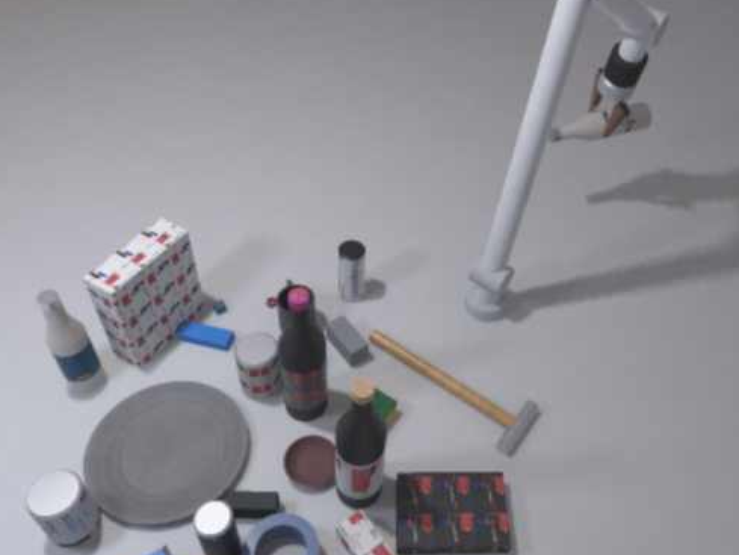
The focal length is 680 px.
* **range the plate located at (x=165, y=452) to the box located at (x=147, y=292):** 10.6 inches
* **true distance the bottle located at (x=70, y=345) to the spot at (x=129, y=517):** 11.4 inches
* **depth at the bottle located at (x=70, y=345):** 45.8 inches
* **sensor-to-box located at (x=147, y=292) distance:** 48.0 inches
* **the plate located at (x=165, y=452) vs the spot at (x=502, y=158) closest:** the plate located at (x=165, y=452)
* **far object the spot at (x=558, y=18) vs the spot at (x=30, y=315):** the spot at (x=30, y=315)
